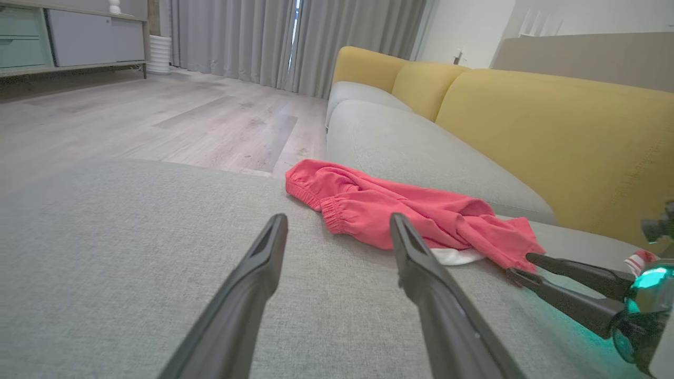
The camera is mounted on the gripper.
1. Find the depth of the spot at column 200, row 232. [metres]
0.24 m
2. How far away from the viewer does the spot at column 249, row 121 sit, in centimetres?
182 cm
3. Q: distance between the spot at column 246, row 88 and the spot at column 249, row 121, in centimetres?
132 cm
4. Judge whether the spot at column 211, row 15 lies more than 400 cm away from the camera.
No
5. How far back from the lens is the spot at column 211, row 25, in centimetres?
294 cm
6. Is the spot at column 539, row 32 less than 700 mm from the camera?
No
